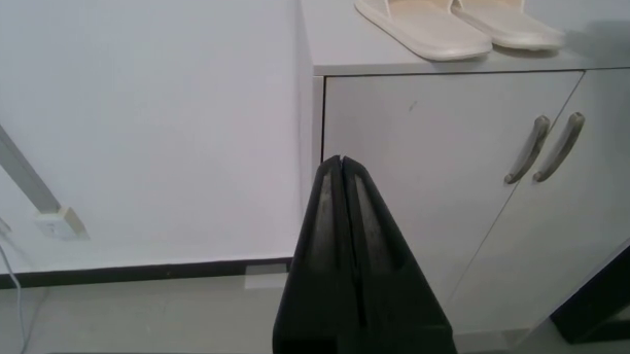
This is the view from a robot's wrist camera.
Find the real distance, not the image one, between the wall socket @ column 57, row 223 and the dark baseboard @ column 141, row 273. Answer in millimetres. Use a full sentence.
The 3D distance between the wall socket @ column 57, row 223 and the dark baseboard @ column 141, row 273 comes to 274 mm.
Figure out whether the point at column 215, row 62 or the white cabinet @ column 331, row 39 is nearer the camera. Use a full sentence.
In the comparison between the white cabinet @ column 331, row 39 and the point at column 215, row 62, the closer to the camera is the white cabinet @ column 331, row 39.
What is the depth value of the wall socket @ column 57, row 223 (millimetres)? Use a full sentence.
The camera sees the wall socket @ column 57, row 223 at a depth of 779 mm.
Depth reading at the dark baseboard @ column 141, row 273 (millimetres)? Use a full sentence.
The dark baseboard @ column 141, row 273 is at a depth of 966 mm.
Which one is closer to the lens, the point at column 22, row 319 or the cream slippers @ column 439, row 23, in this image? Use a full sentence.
Of the point at column 22, row 319 and the cream slippers @ column 439, row 23, the one in front from the camera's view is the cream slippers @ column 439, row 23.
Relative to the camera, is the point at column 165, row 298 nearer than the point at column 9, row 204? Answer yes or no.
No
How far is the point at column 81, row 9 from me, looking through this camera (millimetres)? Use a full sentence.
From where the picture was taken, the point at column 81, row 9 is about 537 mm away.
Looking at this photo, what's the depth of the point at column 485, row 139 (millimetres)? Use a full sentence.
The estimated depth of the point at column 485, row 139 from the camera is 392 mm.
